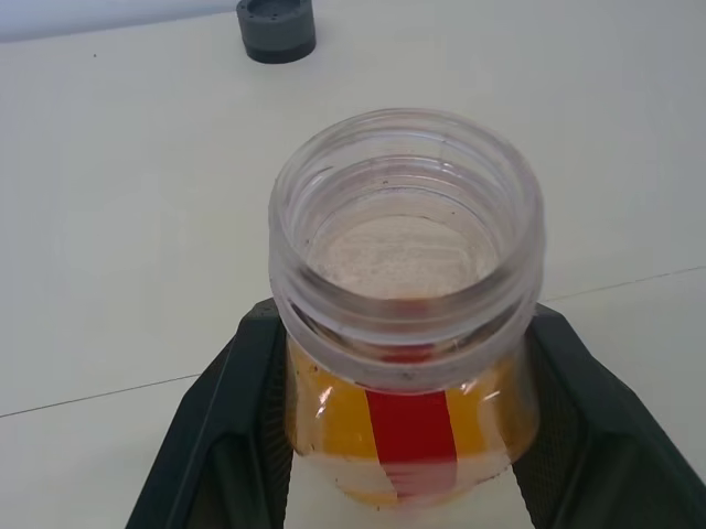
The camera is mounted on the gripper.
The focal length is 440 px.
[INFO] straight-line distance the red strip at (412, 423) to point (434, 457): 6 mm
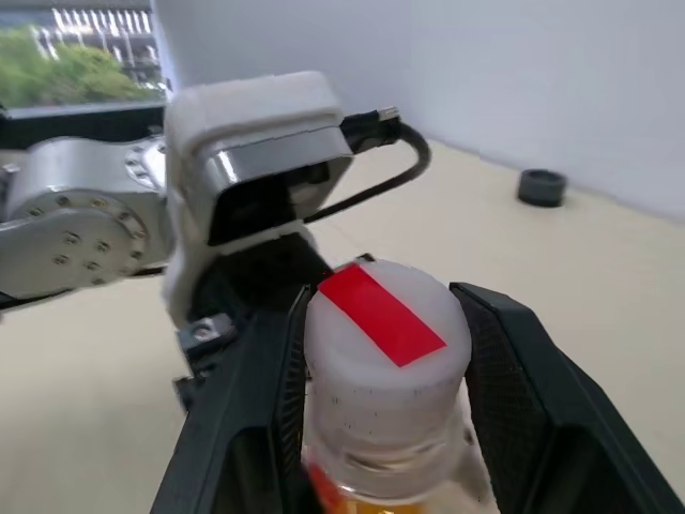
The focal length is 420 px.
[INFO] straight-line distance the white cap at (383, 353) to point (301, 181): 57 mm
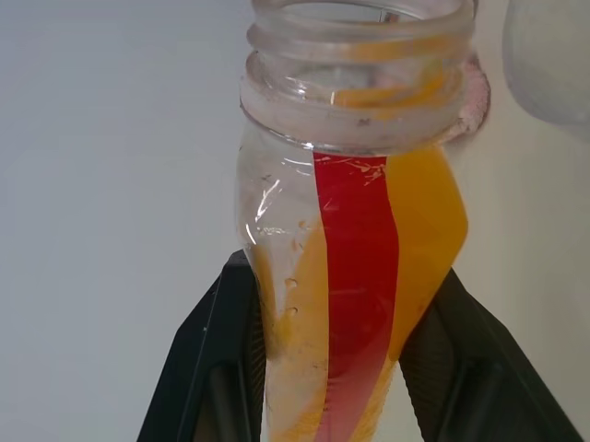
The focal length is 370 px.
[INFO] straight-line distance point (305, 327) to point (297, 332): 3 mm
